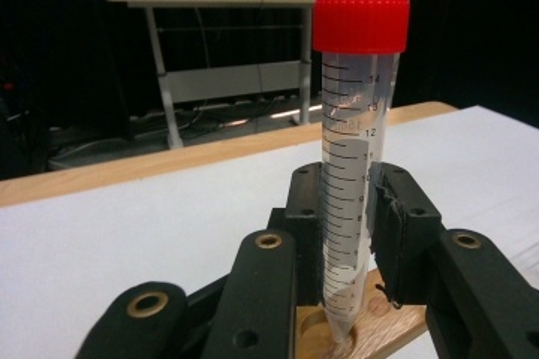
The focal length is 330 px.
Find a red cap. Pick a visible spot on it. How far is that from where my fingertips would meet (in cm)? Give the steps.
Where the fingertips would meet: at (345, 201), depth ≈ 11.4 cm
Red cap: at (360, 26), depth ≈ 6.2 cm
Forward = object depth − fingertip depth = 6.2 − 11.4 = -5.2 cm
Right of the fingertips ≈ -0.1 cm
Down from the fingertips ≈ -3.7 cm
Straight-line distance = √(forward² + right² + down²) = √((-5.2)² + (-0.1)² + (-3.7)²) = 6.4 cm
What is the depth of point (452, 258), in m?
0.07
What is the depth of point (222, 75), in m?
1.69
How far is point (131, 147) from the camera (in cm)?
169.2
